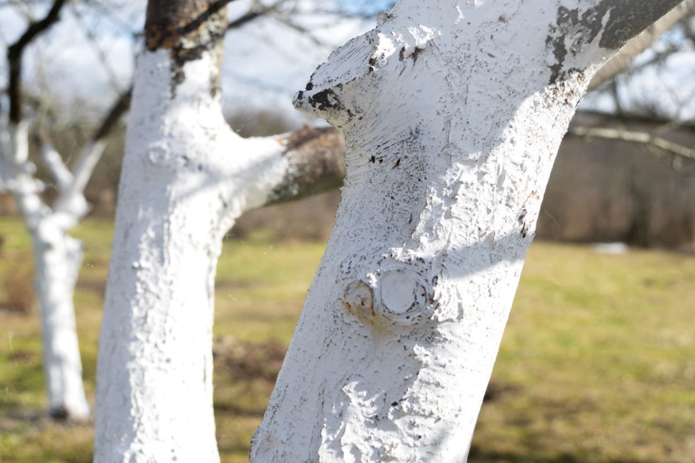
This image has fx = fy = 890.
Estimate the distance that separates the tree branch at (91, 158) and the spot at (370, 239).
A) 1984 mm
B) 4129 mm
A) 1984 mm
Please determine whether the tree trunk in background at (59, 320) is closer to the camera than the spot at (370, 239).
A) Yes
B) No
B) No
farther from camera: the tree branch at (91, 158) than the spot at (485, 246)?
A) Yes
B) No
A) Yes
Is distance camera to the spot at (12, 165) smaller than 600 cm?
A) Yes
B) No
A) Yes
